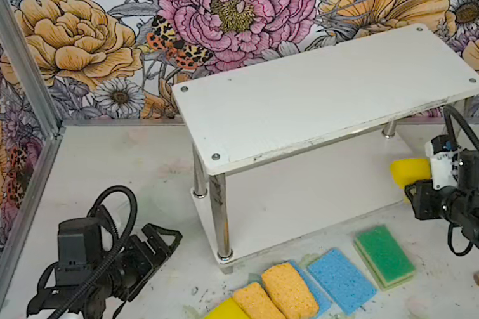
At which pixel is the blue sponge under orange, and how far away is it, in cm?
(321, 297), 92.2 cm
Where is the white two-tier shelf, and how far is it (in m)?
(285, 151), 0.726 m
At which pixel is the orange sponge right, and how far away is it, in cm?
(288, 292), 89.6 cm
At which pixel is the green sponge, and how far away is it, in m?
(392, 267), 0.936 m
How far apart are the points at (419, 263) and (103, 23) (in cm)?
85.5
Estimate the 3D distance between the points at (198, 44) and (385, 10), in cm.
42.4
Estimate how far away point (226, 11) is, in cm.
104.9
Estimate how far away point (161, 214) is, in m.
1.067
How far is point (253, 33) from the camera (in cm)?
109.3
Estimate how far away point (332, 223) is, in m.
0.989
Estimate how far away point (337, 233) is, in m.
1.021
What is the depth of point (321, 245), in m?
1.014
